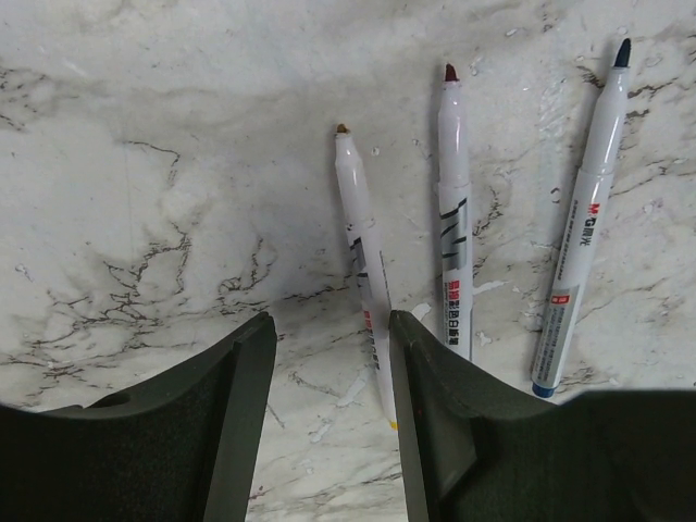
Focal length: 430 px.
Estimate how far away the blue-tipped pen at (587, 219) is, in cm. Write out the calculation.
Physical size ≈ 1.1 cm
Edges: (569, 215), (604, 223)
Apparent size = √((604 - 569)² + (223 - 215)²) = 36 px
Distance = focal length · physical size / apparent size = 430 · 1.1 / 36 = 13.1 cm
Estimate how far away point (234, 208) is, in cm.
13.4
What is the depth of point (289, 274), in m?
0.149
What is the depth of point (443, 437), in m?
0.066
